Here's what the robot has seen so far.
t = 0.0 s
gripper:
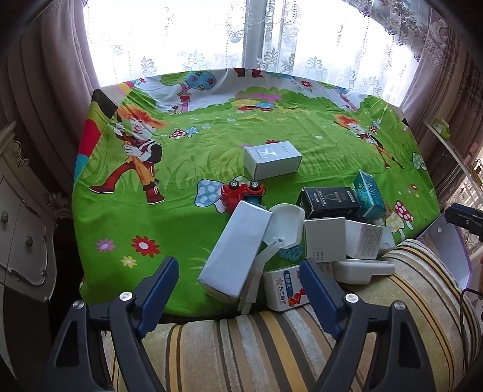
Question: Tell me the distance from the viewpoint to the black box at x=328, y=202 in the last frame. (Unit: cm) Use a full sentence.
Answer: The black box at x=328, y=202 in the last frame is at a depth of 22.0 centimeters.

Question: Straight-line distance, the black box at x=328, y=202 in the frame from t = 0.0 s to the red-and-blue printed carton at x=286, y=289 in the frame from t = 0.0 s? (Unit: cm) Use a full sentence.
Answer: The straight-line distance between the black box at x=328, y=202 in the frame from t = 0.0 s and the red-and-blue printed carton at x=286, y=289 in the frame from t = 0.0 s is 12.8 centimeters.

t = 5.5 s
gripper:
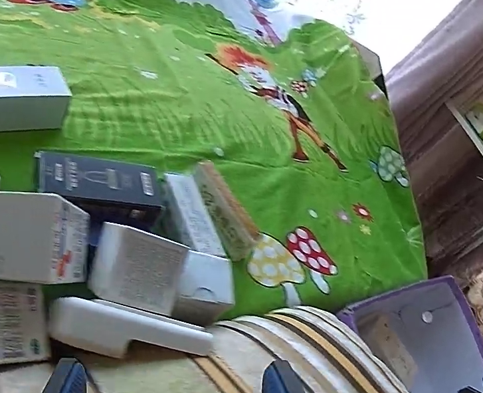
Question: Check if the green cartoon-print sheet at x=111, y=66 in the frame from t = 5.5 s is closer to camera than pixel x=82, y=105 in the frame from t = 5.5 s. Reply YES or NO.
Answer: NO.

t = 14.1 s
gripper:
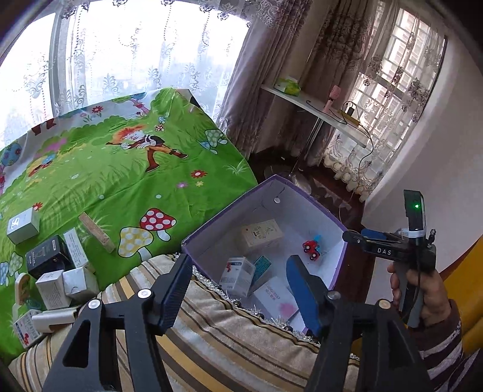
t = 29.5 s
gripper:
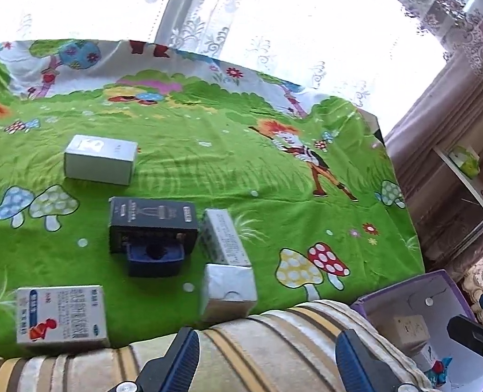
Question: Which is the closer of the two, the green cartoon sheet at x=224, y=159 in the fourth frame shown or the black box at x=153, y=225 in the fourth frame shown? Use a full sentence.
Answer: Between the green cartoon sheet at x=224, y=159 in the fourth frame shown and the black box at x=153, y=225 in the fourth frame shown, the one closer to the camera is the black box.

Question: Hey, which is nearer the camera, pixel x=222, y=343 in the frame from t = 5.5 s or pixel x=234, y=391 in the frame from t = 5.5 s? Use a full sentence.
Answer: Pixel x=222, y=343 in the frame from t = 5.5 s and pixel x=234, y=391 in the frame from t = 5.5 s differ in depth, and the closer of them is pixel x=234, y=391 in the frame from t = 5.5 s.

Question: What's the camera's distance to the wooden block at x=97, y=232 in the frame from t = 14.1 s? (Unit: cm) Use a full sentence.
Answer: Relative to the camera, the wooden block at x=97, y=232 in the frame from t = 14.1 s sits at a depth of 22.0 centimeters.

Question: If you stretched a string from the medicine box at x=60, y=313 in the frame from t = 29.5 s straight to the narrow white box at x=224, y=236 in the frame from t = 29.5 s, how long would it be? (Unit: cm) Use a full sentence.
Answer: Going straight from the medicine box at x=60, y=313 in the frame from t = 29.5 s to the narrow white box at x=224, y=236 in the frame from t = 29.5 s covers 16.3 centimeters.

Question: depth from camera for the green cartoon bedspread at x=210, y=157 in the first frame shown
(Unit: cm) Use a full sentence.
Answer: The green cartoon bedspread at x=210, y=157 in the first frame shown appears at a camera distance of 31.1 centimeters.

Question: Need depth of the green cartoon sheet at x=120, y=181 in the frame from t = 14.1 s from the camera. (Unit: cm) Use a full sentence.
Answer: The green cartoon sheet at x=120, y=181 in the frame from t = 14.1 s sits 33.3 centimeters from the camera.

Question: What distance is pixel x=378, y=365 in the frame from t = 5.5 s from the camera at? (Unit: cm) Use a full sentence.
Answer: Measured from the camera, pixel x=378, y=365 in the frame from t = 5.5 s is 25.1 centimeters away.

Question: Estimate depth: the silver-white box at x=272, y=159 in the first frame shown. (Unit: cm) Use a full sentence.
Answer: The silver-white box at x=272, y=159 in the first frame shown sits 26.2 centimeters from the camera.

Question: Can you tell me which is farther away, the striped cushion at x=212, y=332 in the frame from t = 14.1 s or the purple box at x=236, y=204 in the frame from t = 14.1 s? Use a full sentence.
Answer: Comparing the striped cushion at x=212, y=332 in the frame from t = 14.1 s with the purple box at x=236, y=204 in the frame from t = 14.1 s, the object at greater depth is the purple box.

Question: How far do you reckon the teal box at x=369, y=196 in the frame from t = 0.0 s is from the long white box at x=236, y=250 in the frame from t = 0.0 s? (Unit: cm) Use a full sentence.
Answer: A straight line from the teal box at x=369, y=196 in the frame from t = 0.0 s to the long white box at x=236, y=250 in the frame from t = 0.0 s would be 19.2 centimeters long.

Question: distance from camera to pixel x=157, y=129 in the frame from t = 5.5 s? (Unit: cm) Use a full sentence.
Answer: The range from the camera to pixel x=157, y=129 in the frame from t = 5.5 s is 38.1 centimeters.

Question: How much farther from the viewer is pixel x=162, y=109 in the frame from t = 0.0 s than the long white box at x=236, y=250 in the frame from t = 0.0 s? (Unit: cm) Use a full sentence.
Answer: The depth of pixel x=162, y=109 in the frame from t = 0.0 s exceeds that of the long white box at x=236, y=250 in the frame from t = 0.0 s by 25.9 centimeters.

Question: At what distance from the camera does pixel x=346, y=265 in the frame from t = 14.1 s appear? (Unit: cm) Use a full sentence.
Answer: From the lens, pixel x=346, y=265 in the frame from t = 14.1 s is about 107.9 centimeters away.

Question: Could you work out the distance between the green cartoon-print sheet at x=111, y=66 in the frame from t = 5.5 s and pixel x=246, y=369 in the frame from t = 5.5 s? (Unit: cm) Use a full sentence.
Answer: Taking depth into account, the green cartoon-print sheet at x=111, y=66 in the frame from t = 5.5 s and pixel x=246, y=369 in the frame from t = 5.5 s are 34.7 centimeters apart.

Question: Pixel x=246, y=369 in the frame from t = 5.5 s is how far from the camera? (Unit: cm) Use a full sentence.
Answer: The depth at pixel x=246, y=369 in the frame from t = 5.5 s is 19.6 centimeters.

